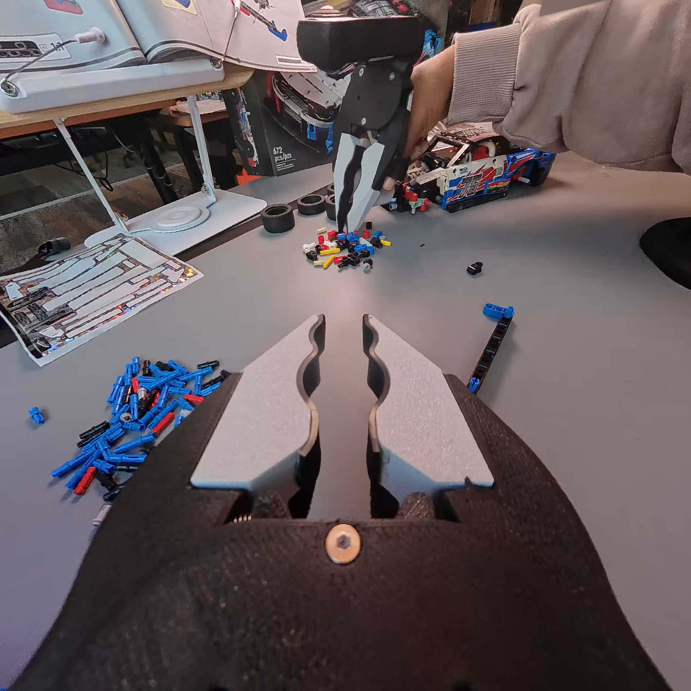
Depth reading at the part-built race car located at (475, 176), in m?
0.383 metres
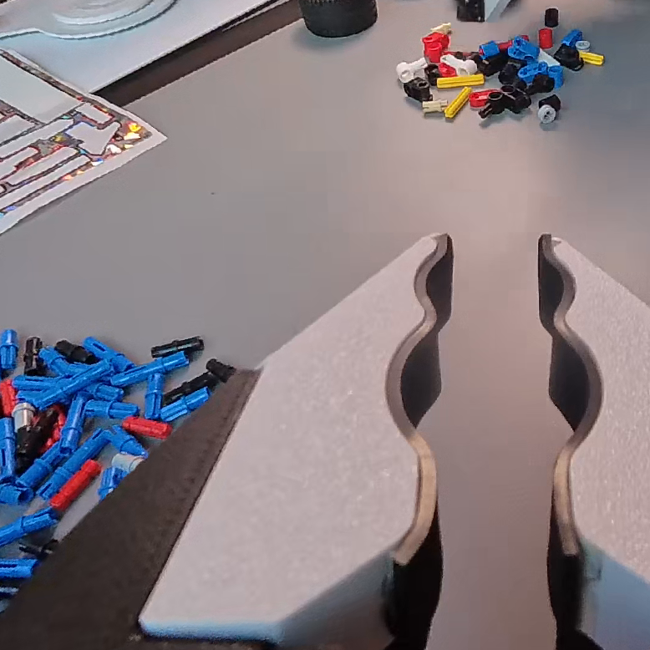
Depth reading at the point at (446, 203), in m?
0.271 metres
